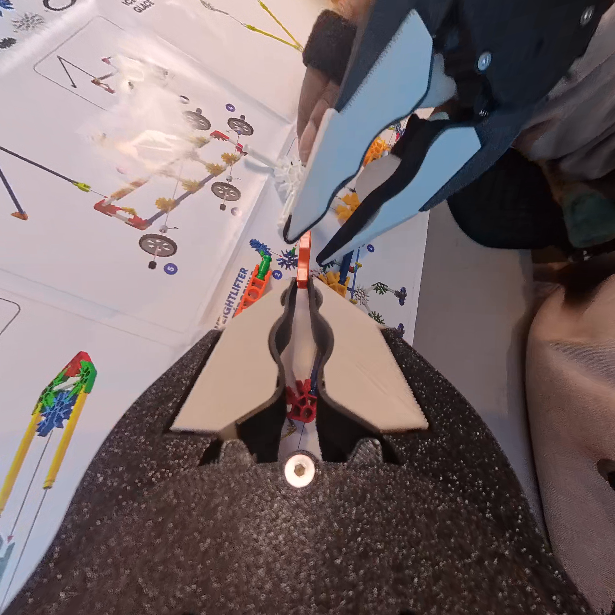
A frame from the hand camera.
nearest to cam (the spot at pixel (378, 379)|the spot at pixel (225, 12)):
spot at pixel (378, 379)
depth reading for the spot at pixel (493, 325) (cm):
23.9
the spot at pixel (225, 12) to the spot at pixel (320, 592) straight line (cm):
33.6
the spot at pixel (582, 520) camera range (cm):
17.4
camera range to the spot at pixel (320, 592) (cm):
3.8
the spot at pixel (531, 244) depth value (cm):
28.5
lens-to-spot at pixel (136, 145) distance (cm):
15.5
